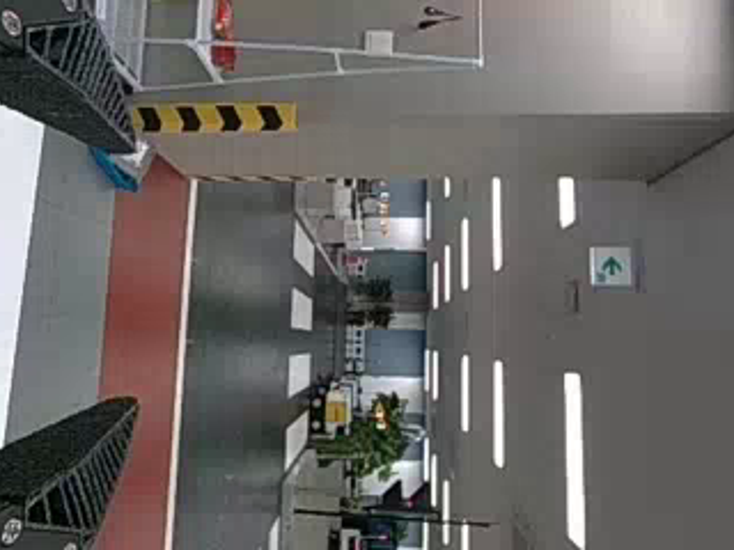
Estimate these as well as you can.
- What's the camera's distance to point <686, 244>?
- about 2.56 m
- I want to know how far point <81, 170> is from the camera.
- about 1.90 m
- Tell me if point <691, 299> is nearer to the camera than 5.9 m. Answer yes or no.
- yes
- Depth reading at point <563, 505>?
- about 4.10 m
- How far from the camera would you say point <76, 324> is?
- about 1.91 m
